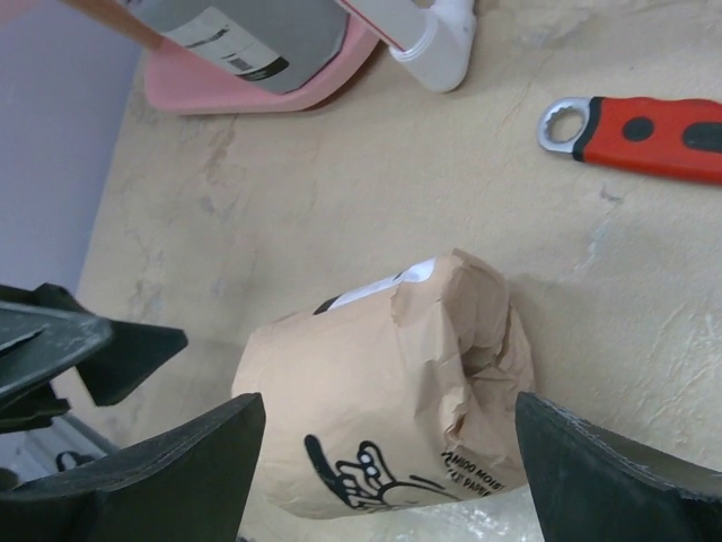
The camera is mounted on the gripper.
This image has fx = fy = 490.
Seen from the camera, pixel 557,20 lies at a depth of 28 cm.
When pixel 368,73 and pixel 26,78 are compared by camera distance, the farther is pixel 26,78.
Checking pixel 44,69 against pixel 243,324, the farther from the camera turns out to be pixel 44,69.
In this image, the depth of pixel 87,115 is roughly 71 cm.
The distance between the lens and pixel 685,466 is 8 cm.
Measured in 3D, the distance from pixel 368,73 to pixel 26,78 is 52 cm.
